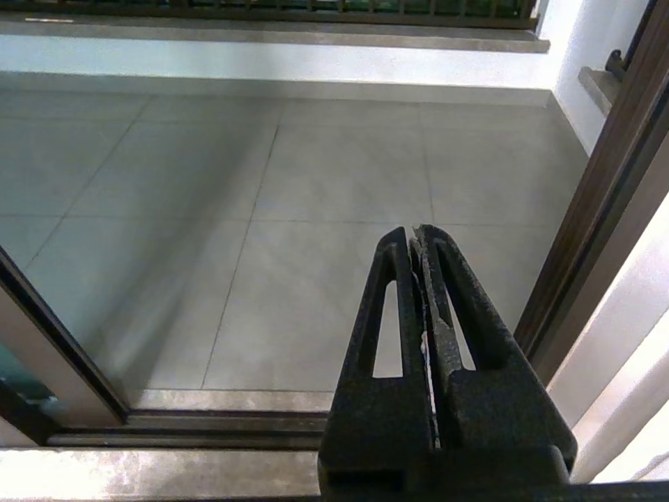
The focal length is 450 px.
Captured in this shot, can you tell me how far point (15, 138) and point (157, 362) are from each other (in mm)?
1216

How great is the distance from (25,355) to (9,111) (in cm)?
149.1

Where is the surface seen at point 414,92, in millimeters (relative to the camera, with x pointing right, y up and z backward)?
(368, 717, -2009)

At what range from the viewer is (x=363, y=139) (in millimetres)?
1787

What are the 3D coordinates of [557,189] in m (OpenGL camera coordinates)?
(0.808, 0.223, -1.552)

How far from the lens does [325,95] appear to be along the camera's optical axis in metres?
2.002

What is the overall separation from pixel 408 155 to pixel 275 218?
1.925 feet

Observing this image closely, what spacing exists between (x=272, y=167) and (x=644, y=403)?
1387 mm

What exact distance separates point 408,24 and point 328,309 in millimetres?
1379

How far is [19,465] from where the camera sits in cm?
99.6

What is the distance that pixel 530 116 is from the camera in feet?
6.169

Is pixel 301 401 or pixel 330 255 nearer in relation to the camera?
pixel 301 401

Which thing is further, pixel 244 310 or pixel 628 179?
pixel 244 310

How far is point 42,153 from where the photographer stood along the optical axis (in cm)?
173.2

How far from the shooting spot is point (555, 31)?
1.794 meters

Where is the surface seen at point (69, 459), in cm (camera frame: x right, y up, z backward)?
(-54.9, -43.5, -98.6)

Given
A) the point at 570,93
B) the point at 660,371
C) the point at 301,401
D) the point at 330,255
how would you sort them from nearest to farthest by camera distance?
the point at 660,371
the point at 301,401
the point at 330,255
the point at 570,93

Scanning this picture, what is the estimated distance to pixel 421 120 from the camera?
6.165 feet

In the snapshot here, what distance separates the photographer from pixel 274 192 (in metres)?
1.560

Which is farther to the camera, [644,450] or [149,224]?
[149,224]

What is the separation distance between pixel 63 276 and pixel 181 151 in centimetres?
61.1

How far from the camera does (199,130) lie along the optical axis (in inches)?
71.10

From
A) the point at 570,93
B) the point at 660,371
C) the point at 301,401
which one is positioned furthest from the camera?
the point at 570,93
